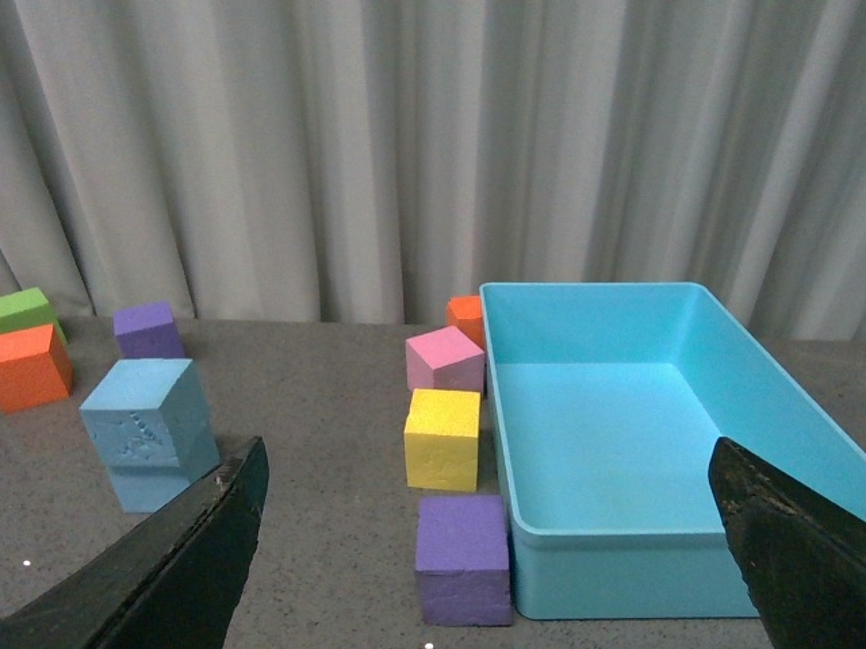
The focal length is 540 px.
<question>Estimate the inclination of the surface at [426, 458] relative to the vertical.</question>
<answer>2°</answer>
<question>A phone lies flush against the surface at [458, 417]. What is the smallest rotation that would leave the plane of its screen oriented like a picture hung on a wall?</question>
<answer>88°</answer>
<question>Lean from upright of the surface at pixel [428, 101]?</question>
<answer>0°</answer>
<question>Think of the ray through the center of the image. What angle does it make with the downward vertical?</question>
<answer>61°</answer>
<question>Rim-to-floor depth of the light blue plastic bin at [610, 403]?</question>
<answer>98mm</answer>
